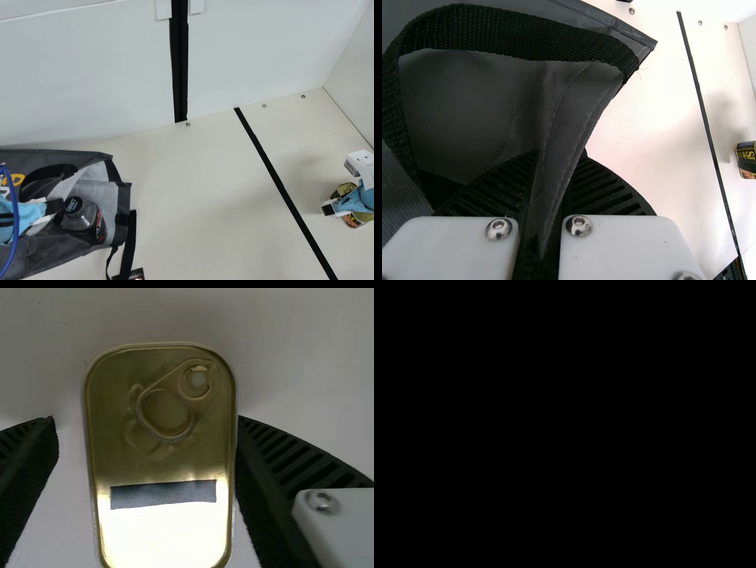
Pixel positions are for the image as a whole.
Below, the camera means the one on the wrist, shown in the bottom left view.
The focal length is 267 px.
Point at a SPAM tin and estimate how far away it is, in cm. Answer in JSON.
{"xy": [160, 461], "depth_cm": 10.3}
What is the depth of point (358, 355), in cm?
14.8
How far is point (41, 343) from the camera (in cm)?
13.6
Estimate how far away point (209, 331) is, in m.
0.140
